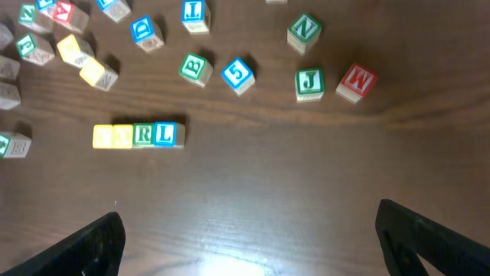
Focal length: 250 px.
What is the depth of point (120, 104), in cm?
36.5
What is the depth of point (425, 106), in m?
0.293
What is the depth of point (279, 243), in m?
0.311
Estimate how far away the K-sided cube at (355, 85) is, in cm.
27.9
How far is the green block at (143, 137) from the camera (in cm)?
32.6
